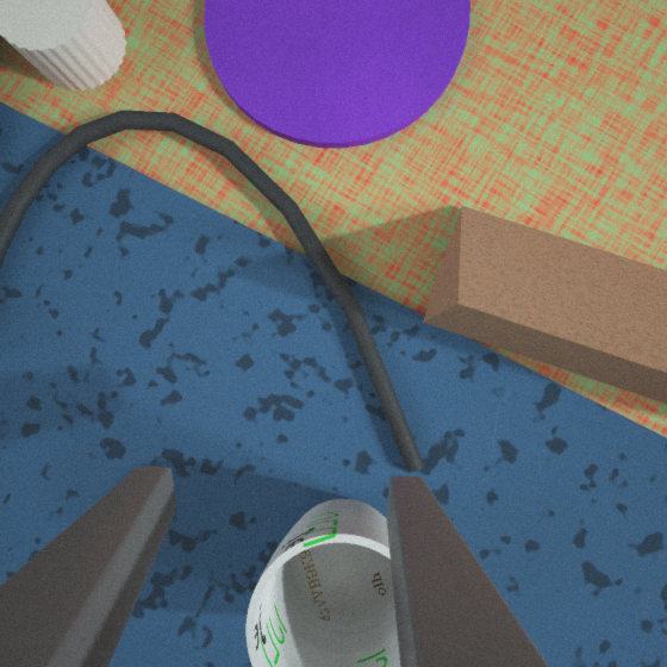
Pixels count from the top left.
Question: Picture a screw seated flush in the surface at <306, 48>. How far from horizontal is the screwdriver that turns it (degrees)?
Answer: 90°

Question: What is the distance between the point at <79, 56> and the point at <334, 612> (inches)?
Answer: 7.8 inches

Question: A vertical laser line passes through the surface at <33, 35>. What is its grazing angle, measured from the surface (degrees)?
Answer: 90°

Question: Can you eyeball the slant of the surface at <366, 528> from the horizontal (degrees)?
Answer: 87°

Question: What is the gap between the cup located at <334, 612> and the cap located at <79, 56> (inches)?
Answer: 6.4 inches

